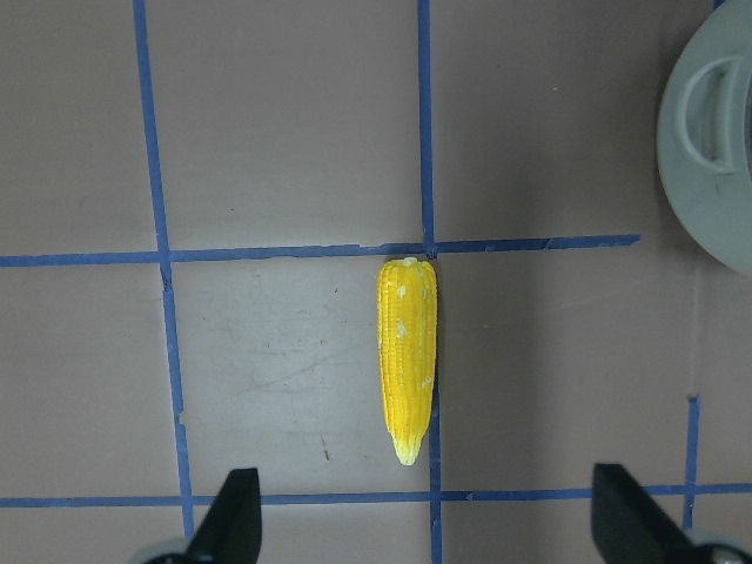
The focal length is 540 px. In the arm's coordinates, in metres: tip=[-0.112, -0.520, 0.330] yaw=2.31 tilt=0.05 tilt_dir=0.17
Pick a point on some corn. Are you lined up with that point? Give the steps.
Corn: at (405, 288)
Going straight down, the gripper lands at: (404, 303)
Offset right in the picture ≈ 0.002 m
Offset up in the picture ≈ 0.012 m
Picture right, in the arm's axes = (cos(yaw), sin(yaw)) = (cos(2.31), sin(2.31)) = (-0.674, 0.739)
Picture up, in the arm's axes = (-sin(yaw), cos(yaw)) = (-0.739, -0.674)
Move = offset right * picture right + offset up * picture up = 0.002 * (-0.674, 0.739) + 0.012 * (-0.739, -0.674) = (-0.010, -0.007) m
Target = tip + move = (-0.112, -0.520) + (-0.010, -0.007) = (-0.122, -0.527) m
Length of the move = sqrt((-0.010)^2 + (-0.007)^2) = 0.012 m
Lined up (within 0.02 m)? 0.012 < 0.02, so yes
